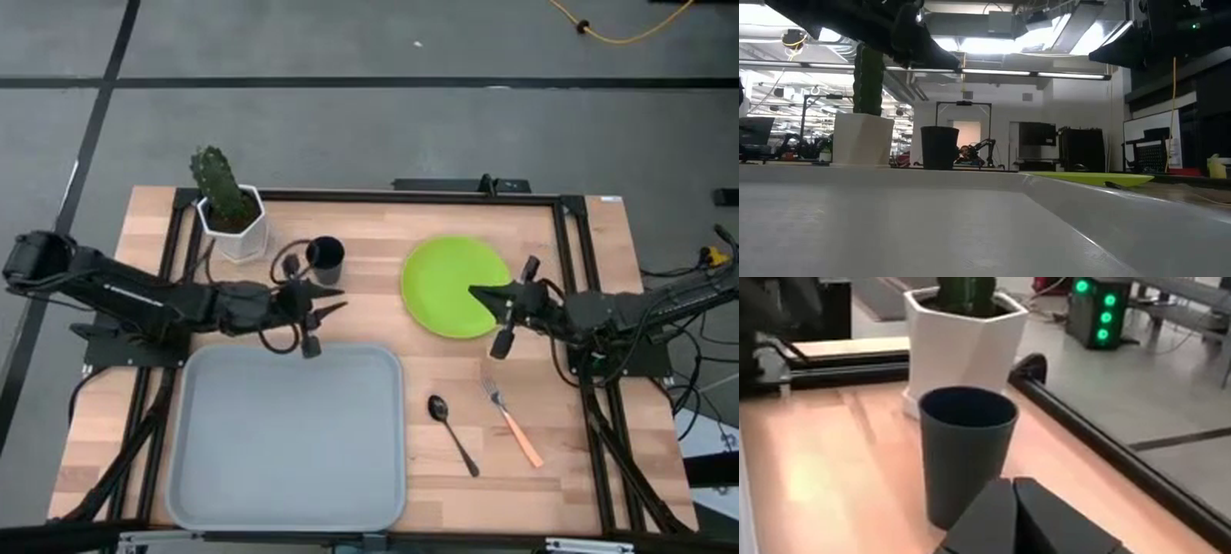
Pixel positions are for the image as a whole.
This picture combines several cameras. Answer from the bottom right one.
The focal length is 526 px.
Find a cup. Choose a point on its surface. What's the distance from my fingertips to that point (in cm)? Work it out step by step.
Where the fingertips would meet: at (1010, 512), depth ≈ 10.9 cm
Cup: at (968, 449), depth ≈ 40.8 cm
Forward = object depth − fingertip depth = 40.8 − 10.9 = 29.9 cm
Right of the fingertips ≈ -0.4 cm
Down from the fingertips ≈ 0.2 cm
Distance = √(forward² + right² + down²) = √(29.9² + (-0.4)² + 0.2²) = 29.9 cm
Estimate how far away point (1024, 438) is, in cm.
63.7
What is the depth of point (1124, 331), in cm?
472.3
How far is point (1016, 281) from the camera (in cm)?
564.1
